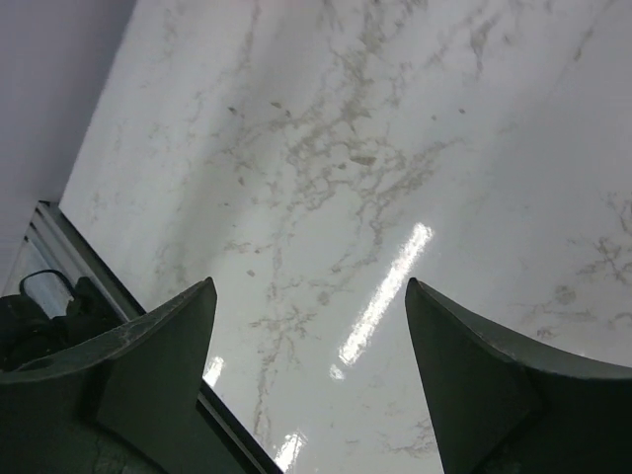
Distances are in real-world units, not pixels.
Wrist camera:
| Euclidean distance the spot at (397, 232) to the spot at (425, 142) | 8.0 centimeters |
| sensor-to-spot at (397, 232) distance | 33.4 centimeters |
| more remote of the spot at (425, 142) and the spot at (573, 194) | The spot at (425, 142) |
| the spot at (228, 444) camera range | 41.4 centimeters |
